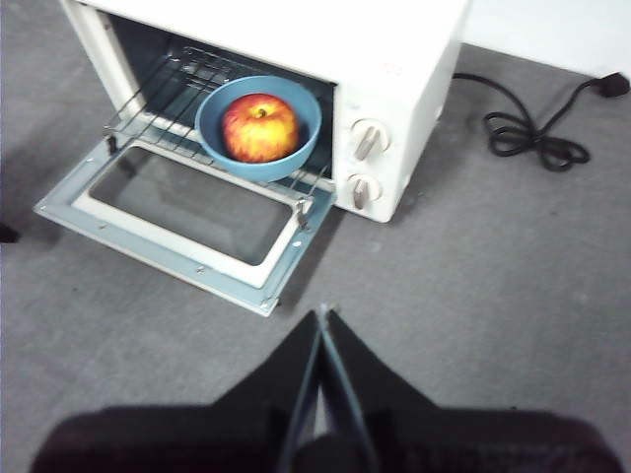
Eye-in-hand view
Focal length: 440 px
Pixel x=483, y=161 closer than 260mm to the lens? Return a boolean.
False
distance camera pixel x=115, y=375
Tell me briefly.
Approximately 433mm.
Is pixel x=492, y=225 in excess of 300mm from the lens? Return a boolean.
True
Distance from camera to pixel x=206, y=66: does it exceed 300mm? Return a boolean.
True
